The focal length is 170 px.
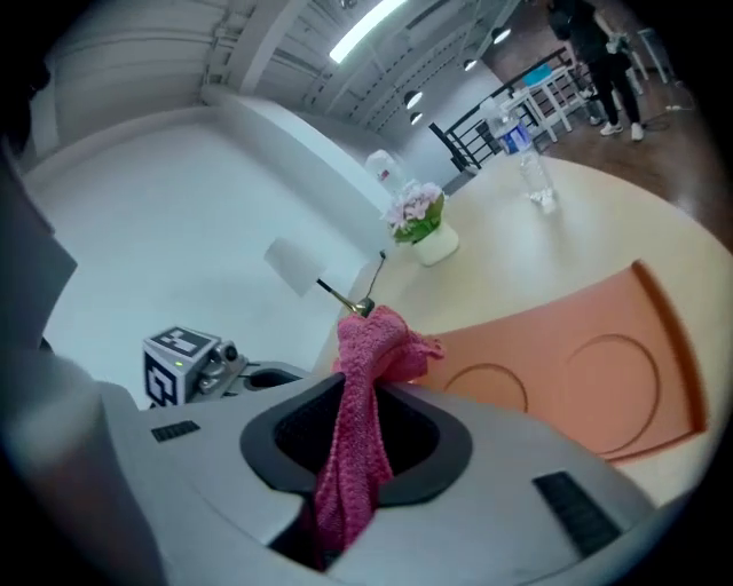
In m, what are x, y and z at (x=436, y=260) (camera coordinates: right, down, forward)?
(0.204, -0.081, 0.443)

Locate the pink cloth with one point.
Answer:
(369,349)

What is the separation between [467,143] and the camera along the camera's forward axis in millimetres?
2249

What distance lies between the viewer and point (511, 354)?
119mm

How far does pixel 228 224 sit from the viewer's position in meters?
0.69

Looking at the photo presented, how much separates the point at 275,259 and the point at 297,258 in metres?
0.07

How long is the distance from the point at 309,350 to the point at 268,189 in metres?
1.03

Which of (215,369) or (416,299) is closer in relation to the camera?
(215,369)

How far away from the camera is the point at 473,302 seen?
0.28 meters

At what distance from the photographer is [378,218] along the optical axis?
1175 mm

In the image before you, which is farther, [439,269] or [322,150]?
[322,150]

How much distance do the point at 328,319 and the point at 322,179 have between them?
979 millimetres

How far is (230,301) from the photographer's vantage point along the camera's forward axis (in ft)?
1.90

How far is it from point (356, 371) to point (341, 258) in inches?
40.26

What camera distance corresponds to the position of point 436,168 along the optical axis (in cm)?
384.3

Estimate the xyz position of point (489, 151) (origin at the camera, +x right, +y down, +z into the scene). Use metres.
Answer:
(2.261, -2.456, 2.133)

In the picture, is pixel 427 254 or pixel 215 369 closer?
pixel 215 369

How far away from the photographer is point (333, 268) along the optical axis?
986 mm
